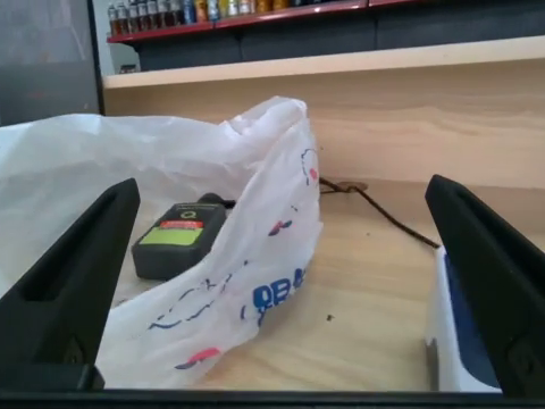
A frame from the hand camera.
Operator: What's the depth to the spot at pixel (445, 155)?
Robot: 18.6 in
Operator: I'm trying to figure out if the spot at pixel (137, 56) or the spot at pixel (489, 83) is closer to the camera. Which?
Robot: The spot at pixel (489, 83)
Operator: For this image, determine the depth of the spot at pixel (166, 21).
Robot: 73.5 in
Operator: I'd like to know the distance between the spot at pixel (445, 155) and the spot at pixel (137, 56).
Robot: 79.3 in
Operator: Which object lies further away from the lens, the spot at pixel (219, 263) or the spot at pixel (27, 358)?
Robot: The spot at pixel (219, 263)
Operator: Can you tell how far the spot at pixel (133, 274) is from the camera?
Robot: 13.2 in
